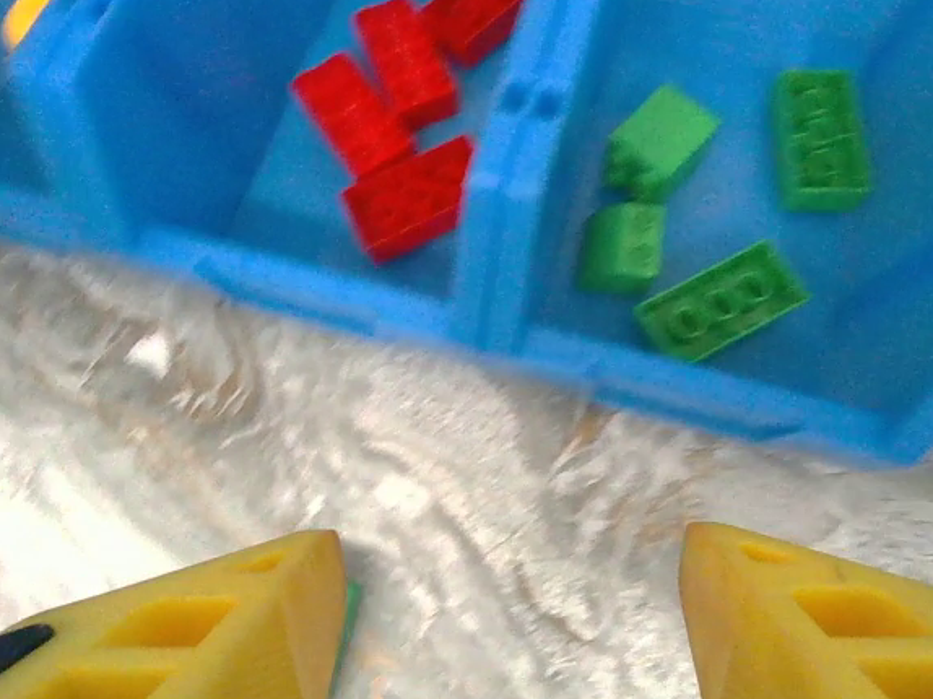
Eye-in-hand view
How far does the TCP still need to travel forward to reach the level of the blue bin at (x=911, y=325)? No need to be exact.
122 millimeters
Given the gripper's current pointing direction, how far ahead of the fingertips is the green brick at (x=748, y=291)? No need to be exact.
175 millimeters
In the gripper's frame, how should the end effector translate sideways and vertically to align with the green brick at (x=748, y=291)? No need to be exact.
right: 101 millimeters, then down: 31 millimeters
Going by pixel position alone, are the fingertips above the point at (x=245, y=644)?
yes
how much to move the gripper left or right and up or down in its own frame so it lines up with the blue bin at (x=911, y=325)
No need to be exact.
right: 137 millimeters, then down: 22 millimeters
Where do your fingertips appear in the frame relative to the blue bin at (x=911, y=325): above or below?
below
